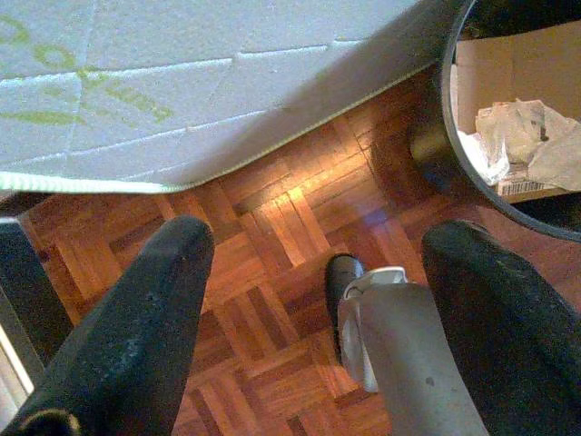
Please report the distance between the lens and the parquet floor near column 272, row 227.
Estimated at 63.9 cm.
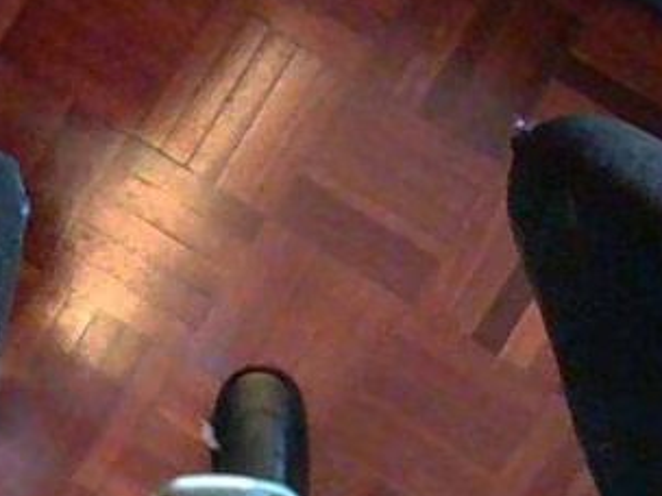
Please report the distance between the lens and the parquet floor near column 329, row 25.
Estimated at 67.0 cm.
